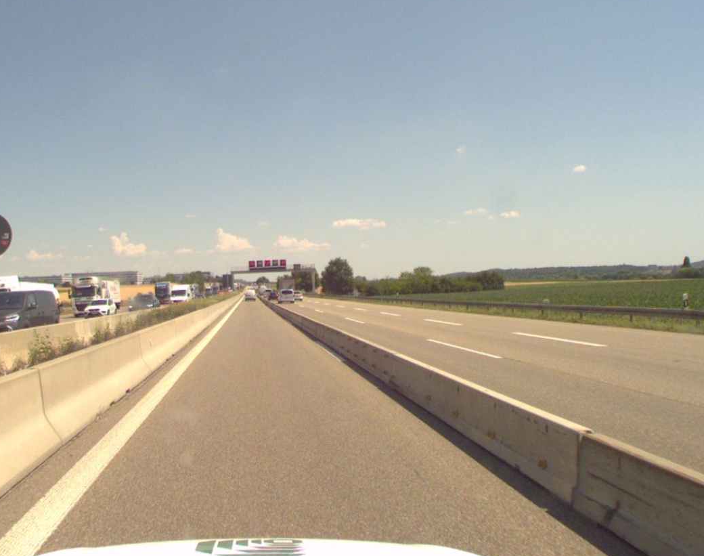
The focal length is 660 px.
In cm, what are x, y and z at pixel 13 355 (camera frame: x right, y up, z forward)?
(-731, -164, 1306)

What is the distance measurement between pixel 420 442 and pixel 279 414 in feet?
7.24

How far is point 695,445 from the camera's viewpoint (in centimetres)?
691

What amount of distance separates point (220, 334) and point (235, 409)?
15.7m

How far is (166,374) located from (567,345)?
11651 millimetres

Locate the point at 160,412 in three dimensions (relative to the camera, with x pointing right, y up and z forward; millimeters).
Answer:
(-2498, -1696, 8097)

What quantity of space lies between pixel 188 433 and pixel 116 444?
833 mm

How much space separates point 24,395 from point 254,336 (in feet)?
55.4

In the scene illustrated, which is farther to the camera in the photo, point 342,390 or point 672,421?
point 342,390

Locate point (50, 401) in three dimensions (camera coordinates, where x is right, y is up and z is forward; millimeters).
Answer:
(-3178, -1274, 6412)

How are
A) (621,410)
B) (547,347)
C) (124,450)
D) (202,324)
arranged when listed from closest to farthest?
(124,450), (621,410), (547,347), (202,324)

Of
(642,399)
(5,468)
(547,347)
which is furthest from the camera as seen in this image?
(547,347)

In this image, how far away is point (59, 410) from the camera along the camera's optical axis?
21.6ft

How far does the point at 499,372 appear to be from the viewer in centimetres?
1268

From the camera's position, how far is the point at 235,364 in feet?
45.9

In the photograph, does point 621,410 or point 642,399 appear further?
point 642,399

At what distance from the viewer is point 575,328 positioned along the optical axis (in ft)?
86.7

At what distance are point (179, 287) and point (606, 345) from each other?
2318 inches

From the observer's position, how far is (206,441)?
6537 mm

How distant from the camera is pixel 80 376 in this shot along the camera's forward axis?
763 cm

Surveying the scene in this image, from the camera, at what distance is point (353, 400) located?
9294 mm

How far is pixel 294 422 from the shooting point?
302 inches
